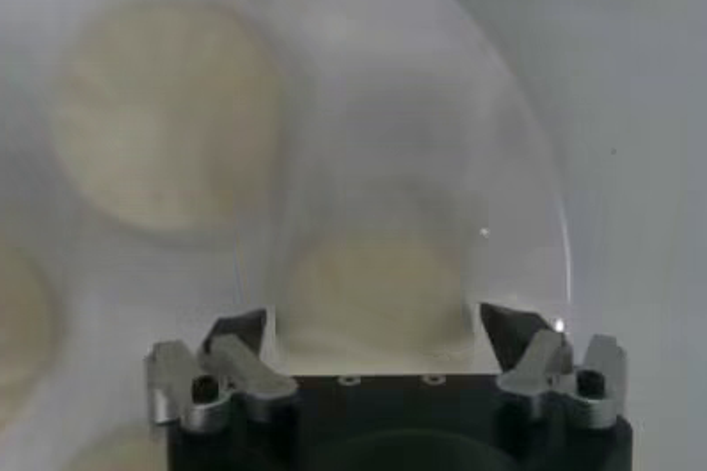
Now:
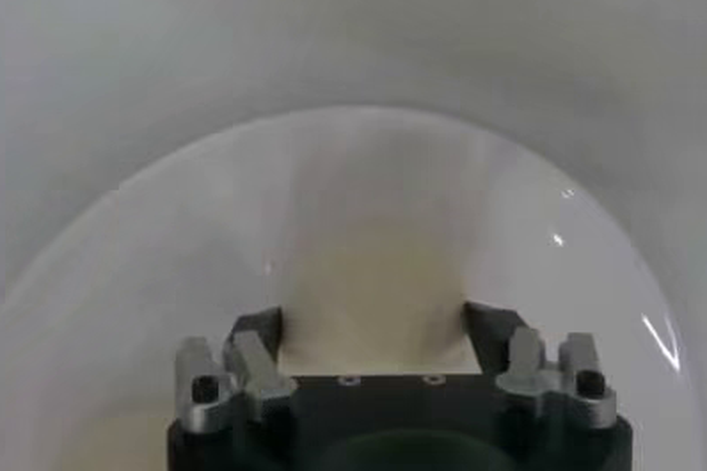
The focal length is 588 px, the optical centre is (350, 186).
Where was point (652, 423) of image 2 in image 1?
[516, 232]
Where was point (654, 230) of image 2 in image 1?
[520, 33]
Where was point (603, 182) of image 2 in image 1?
out of view
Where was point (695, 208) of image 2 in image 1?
[566, 11]
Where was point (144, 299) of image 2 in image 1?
out of view
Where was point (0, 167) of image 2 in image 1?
out of view
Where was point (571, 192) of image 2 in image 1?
out of view
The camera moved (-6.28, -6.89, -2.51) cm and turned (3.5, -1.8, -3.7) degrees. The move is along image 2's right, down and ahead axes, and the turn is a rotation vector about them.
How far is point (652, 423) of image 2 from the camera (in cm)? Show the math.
Same point in image 1: (516, 232)
Lens distortion: small
With the camera's turn undone = (516, 232) rotated by (-3.5, 1.8, 3.7) degrees = (533, 280)
Disparity in y = 280 - 423 = -143 px
Pixels from centre = 280 - 186 = 94 px
Depth = (focal length * move down - pixels from centre * move ahead) / disparity = (588 * (-6.89) - 94 * (-2.51)) / (-143) = (-4051.32 - (-235.94)) / (-143) = -3815.38 / (-143) = 26.7 cm
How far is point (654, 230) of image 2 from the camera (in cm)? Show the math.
Same point in image 1: (520, 33)
Lens distortion: small
With the camera's turn undone = (520, 33) rotated by (-3.5, 1.8, 3.7) degrees = (546, 81)
Disparity in y = 81 - 230 = -149 px
Pixels from centre = 81 - 186 = -105 px
Depth = (focal length * move down - pixels from centre * move ahead) / disparity = (588 * (-6.89) - (-105) * (-2.51)) / (-149) = (-4051.32 - 263.55) / (-149) = -4314.87 / (-149) = 29.0 cm
